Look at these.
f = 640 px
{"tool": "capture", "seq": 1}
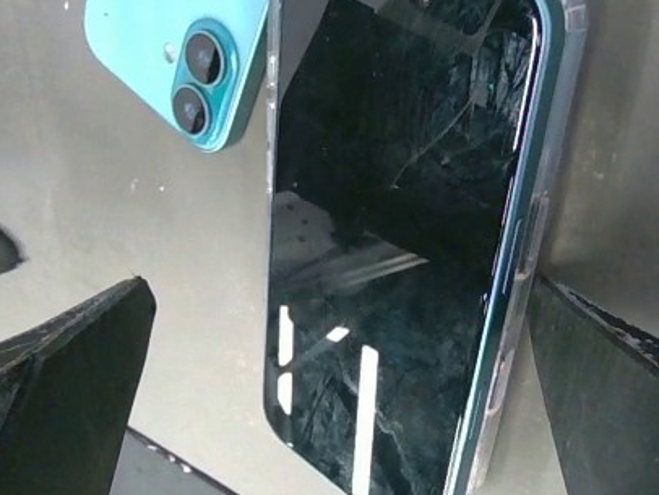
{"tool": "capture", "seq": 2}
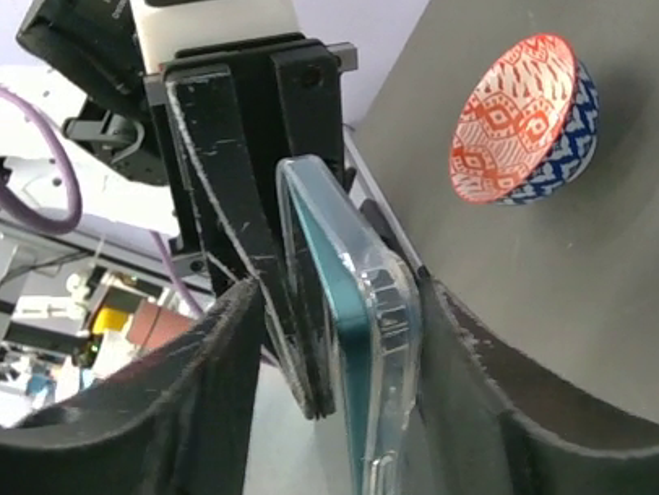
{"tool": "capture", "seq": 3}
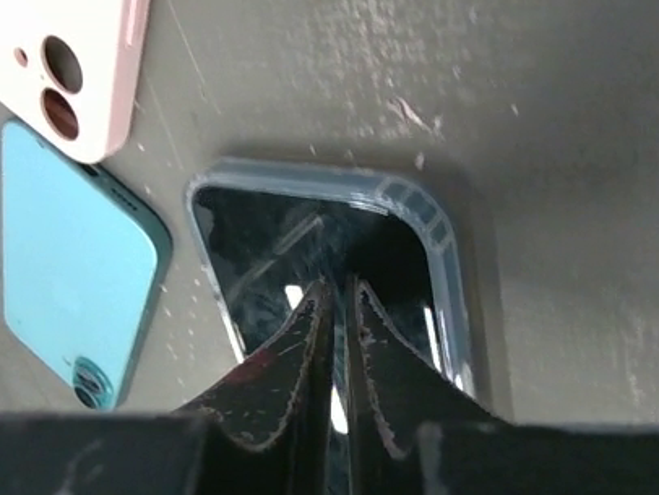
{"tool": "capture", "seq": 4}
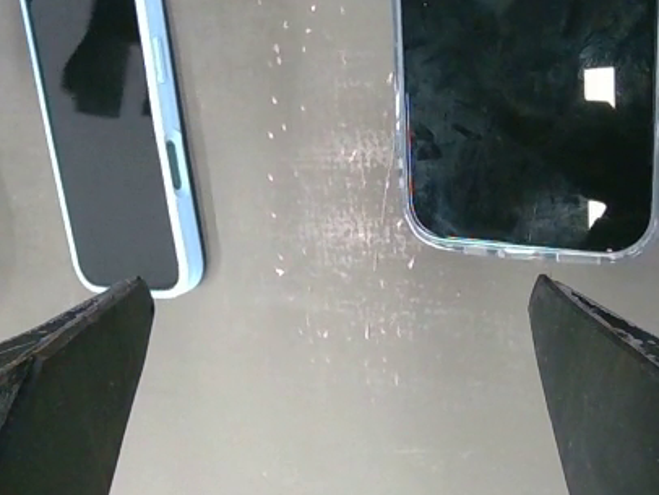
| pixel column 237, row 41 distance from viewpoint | 23.0 cm |
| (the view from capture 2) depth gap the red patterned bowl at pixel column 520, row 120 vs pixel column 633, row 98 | 6.6 cm |
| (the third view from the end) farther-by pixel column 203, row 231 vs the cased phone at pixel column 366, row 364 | 11.7 cm |
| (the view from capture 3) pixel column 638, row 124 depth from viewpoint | 10.6 cm |
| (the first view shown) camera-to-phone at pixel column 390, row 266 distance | 14.9 cm |
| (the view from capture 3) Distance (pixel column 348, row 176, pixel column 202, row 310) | 10.0 cm |
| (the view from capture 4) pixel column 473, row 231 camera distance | 18.6 cm |
